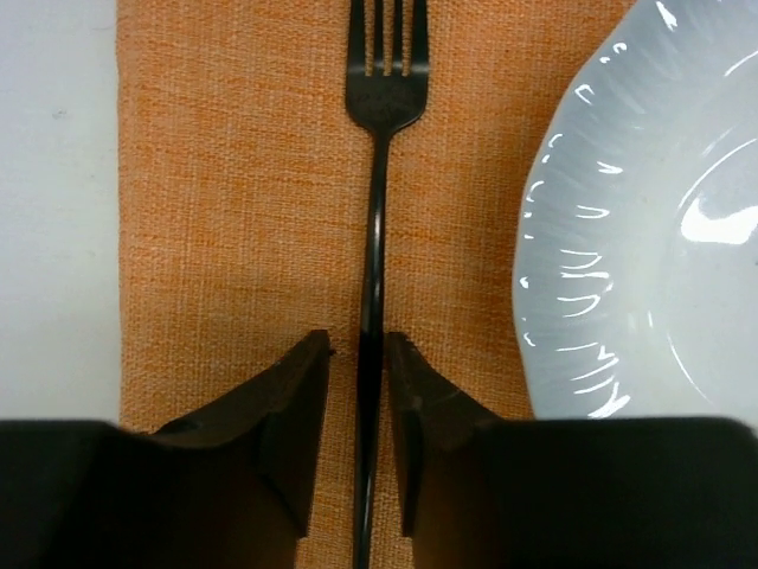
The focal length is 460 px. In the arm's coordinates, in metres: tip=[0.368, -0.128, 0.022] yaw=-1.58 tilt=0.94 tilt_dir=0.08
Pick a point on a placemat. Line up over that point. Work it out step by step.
Placemat: pixel (237, 178)
Spot straight below the gripper: (364, 341)
Offset right in the picture: about -0.039 m
Offset up in the picture: about 0.053 m
Picture right, in the arm's axes = (cos(yaw), sin(yaw)) = (cos(-1.58), sin(-1.58)) = (-0.009, -1.000)
Picture up, in the arm's axes = (-sin(yaw), cos(yaw)) = (1.000, -0.009)
Move = offset right * picture right + offset up * picture up = -0.039 * (-0.009, -1.000) + 0.053 * (1.000, -0.009) = (0.053, 0.039) m
Target = tip + move = (0.368, -0.128) + (0.053, 0.039) = (0.421, -0.089) m
Length of the move = sqrt(0.053^2 + 0.039^2) = 0.066 m
Lined up before moving (within 0.02 m)? 0.066 >= 0.02, so no
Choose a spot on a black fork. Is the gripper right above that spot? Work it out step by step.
Black fork: pixel (377, 178)
Spot straight below the gripper: (364, 341)
Offset right in the picture: about 0.006 m
Offset up in the picture: about 0.052 m
Picture right, in the arm's axes = (cos(yaw), sin(yaw)) = (cos(-1.58), sin(-1.58)) = (-0.009, -1.000)
Picture up, in the arm's axes = (-sin(yaw), cos(yaw)) = (1.000, -0.009)
Move = offset right * picture right + offset up * picture up = 0.006 * (-0.009, -1.000) + 0.052 * (1.000, -0.009) = (0.052, -0.006) m
Target = tip + move = (0.368, -0.128) + (0.052, -0.006) = (0.420, -0.134) m
Length of the move = sqrt(0.052^2 + (-0.006)^2) = 0.052 m
Lined up (within 0.02 m)? 0.052 >= 0.02, so no
